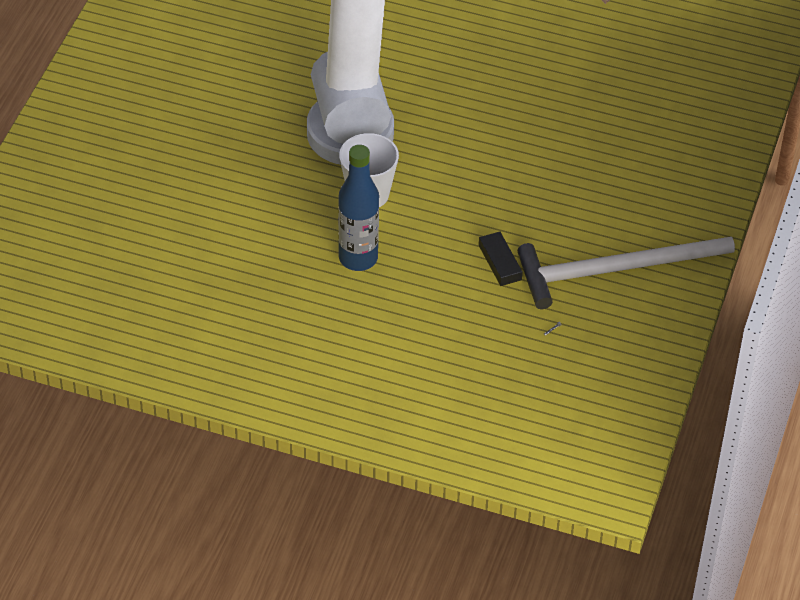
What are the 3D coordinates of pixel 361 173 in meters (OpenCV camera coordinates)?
(-0.056, -0.184, 3.782)

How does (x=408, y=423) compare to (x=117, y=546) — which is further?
(x=117, y=546)

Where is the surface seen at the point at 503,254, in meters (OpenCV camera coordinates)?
(0.156, -0.069, 3.925)

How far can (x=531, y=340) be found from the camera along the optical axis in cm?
384.6

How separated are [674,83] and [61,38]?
1.690m

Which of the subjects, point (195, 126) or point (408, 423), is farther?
point (195, 126)

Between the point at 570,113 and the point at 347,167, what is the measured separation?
0.394 meters

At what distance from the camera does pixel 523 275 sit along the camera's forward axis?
3927mm

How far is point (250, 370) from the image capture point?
12.465 feet

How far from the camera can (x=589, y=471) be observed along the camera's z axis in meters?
3.694

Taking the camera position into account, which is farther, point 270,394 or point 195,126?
point 195,126

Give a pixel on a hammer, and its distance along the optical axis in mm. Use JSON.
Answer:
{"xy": [610, 264], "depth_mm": 3915}

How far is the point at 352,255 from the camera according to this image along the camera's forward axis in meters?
3.900

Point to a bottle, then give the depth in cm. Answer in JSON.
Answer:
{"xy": [358, 213], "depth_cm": 382.6}

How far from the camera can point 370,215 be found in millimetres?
3837

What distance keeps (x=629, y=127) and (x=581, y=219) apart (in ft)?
0.705

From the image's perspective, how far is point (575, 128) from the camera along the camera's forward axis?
412.6 centimetres

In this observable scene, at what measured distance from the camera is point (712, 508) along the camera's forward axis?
11.448 feet

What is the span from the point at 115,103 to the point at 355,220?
0.530 metres
